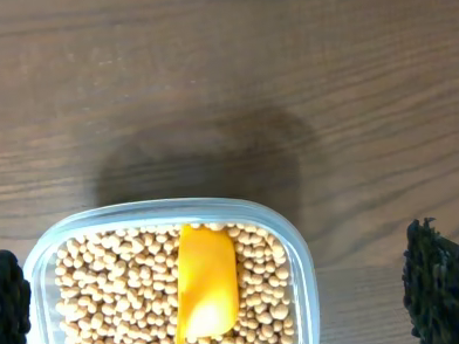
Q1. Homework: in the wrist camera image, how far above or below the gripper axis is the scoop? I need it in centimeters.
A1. 8.7 centimeters down in the tool frame.

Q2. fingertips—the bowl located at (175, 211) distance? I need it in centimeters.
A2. About 11.3 centimeters.

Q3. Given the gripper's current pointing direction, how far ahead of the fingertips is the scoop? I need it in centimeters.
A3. 8.3 centimeters more.

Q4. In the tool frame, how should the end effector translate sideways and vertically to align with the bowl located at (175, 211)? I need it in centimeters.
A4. The gripper should go 1.5 centimeters to the left and 5.0 centimeters down.

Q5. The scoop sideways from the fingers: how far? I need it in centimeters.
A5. Something like 0.4 centimeters to the right.

